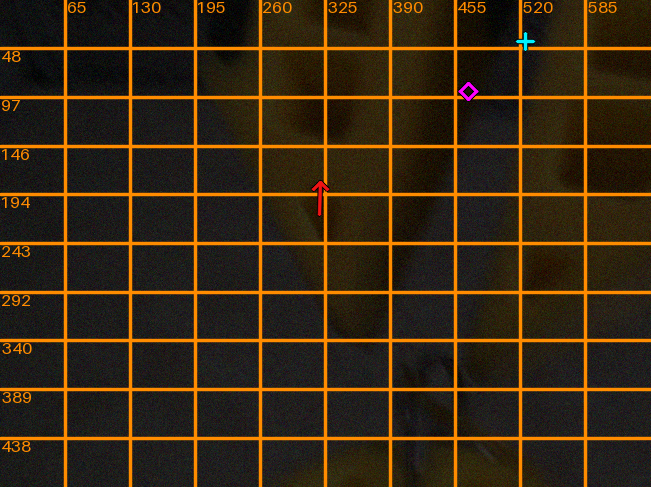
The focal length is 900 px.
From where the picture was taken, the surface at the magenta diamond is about 0.136 metres away.
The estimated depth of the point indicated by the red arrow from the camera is 0.105 metres.
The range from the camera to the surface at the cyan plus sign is 0.816 metres.
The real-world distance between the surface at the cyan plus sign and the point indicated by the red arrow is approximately 0.758 metres.
